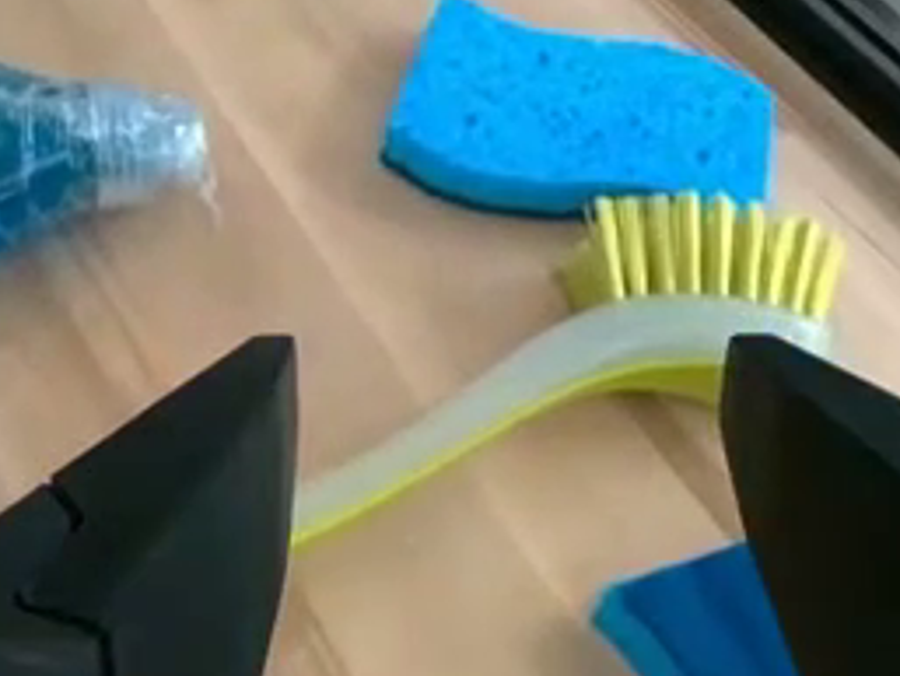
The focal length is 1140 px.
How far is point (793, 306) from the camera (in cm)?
27.0
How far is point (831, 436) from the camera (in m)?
0.084
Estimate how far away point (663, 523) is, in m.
0.257
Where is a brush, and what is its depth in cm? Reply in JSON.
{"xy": [698, 271], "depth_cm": 27.2}
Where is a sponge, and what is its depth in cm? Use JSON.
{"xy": [544, 124], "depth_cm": 31.5}
